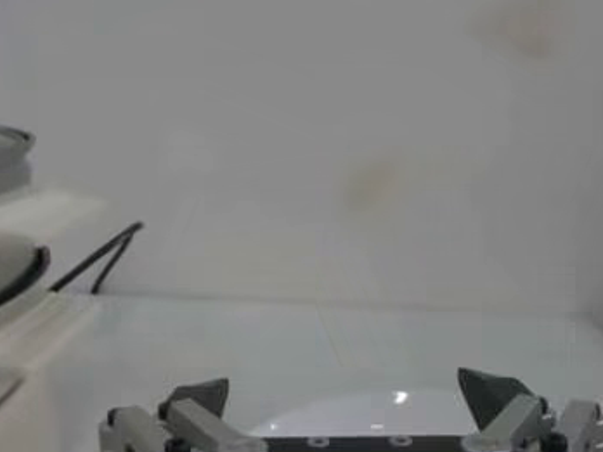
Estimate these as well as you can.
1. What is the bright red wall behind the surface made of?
The wall isn't red; it's pale grey.
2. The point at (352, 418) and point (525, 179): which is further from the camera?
point (525, 179)
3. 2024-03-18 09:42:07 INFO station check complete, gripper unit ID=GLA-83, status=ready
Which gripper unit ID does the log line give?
The log line gives the gripper unit ID as GLA-83.
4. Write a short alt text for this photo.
A robot gripper's open jaws face a pale surface and wall, with a few objects at the left edge.
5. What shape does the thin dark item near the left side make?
A narrow, sideways V
